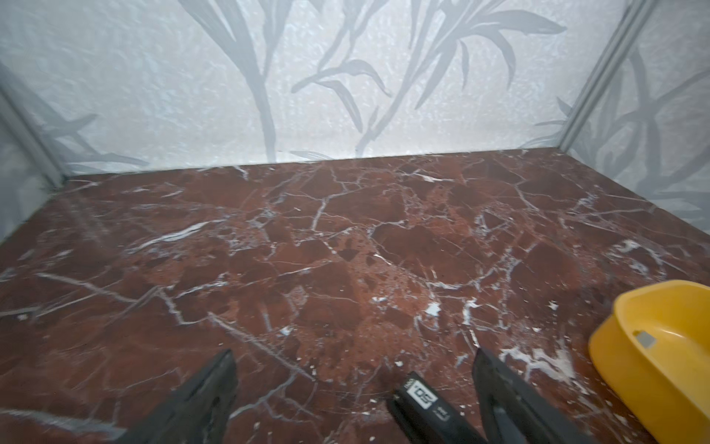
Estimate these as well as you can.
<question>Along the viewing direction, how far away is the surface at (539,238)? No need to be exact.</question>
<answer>Approximately 41 centimeters.</answer>
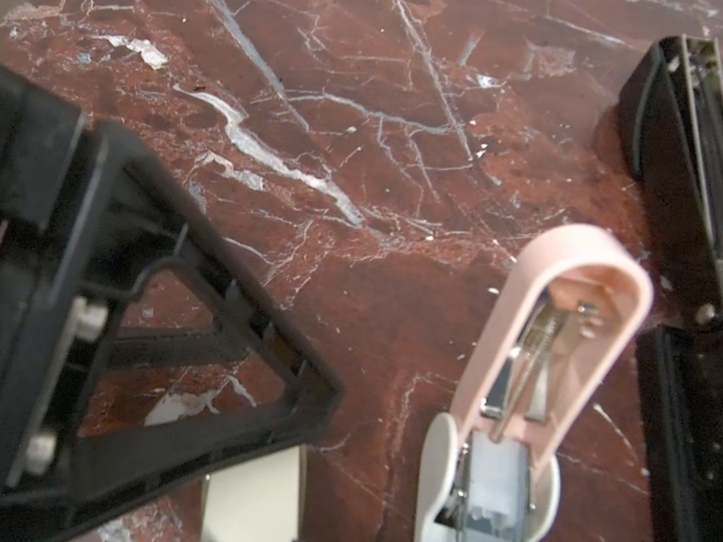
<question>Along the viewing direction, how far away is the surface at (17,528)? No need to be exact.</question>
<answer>Approximately 6 centimeters.</answer>
